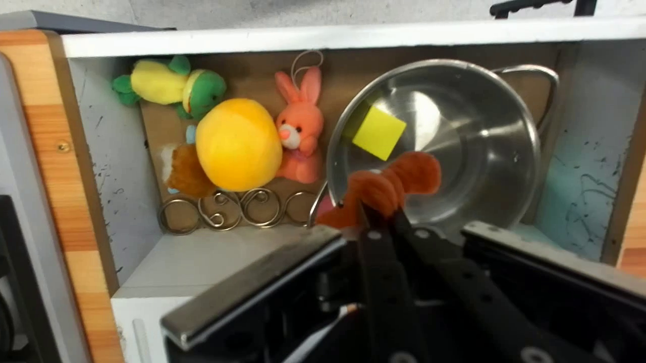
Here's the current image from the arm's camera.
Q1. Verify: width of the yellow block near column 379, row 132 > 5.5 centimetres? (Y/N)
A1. N

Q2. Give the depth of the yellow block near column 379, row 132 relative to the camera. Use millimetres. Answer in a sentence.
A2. Measured from the camera, the yellow block near column 379, row 132 is 254 millimetres away.

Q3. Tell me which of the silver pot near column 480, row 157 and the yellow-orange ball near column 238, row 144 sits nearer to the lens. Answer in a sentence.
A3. Measured from the camera, the closer of the silver pot near column 480, row 157 and the yellow-orange ball near column 238, row 144 is the yellow-orange ball.

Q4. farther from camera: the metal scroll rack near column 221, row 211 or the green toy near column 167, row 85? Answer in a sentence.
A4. For the metal scroll rack near column 221, row 211 versus the green toy near column 167, row 85, the deeper object is the metal scroll rack.

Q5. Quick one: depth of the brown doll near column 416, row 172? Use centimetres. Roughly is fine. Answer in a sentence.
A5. The camera is separated from the brown doll near column 416, row 172 by 17 centimetres.

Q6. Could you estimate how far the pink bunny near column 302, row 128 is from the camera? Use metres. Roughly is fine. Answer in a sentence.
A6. From the lens, the pink bunny near column 302, row 128 is about 0.26 metres away.

